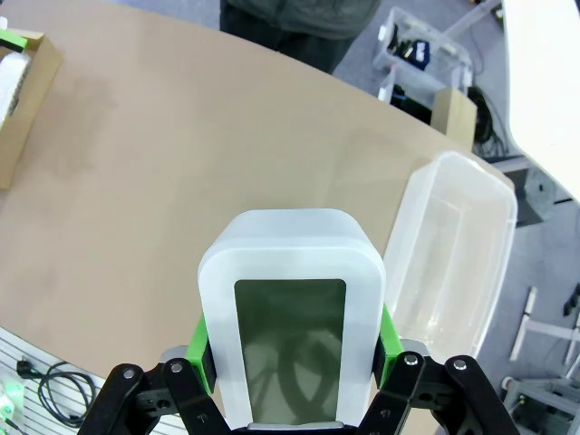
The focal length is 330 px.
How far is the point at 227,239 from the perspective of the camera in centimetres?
10.5

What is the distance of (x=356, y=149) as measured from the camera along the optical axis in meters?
0.53

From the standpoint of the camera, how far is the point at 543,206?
3.981ft

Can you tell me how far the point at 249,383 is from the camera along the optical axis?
0.12 m

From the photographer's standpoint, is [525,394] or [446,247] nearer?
[446,247]

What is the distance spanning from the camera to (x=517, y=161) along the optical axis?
0.87 meters

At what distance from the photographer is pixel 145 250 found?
453 mm

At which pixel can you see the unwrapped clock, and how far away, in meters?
(292, 313), 0.108 meters

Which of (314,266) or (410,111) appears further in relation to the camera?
(410,111)

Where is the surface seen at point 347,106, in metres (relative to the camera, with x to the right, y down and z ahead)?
(0.096, -0.198, 0.524)

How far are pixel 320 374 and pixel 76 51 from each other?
0.60 meters

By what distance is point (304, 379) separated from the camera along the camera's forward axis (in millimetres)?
116

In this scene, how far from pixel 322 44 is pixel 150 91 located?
0.41m

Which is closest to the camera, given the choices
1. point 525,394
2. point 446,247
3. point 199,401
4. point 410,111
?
point 199,401

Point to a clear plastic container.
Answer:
[449, 246]

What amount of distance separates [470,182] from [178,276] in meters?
0.50

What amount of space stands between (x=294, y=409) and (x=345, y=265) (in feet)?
0.22

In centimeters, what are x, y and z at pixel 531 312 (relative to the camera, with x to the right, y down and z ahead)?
(176.9, 64.4, 189.6)

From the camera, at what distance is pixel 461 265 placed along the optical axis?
0.57 m
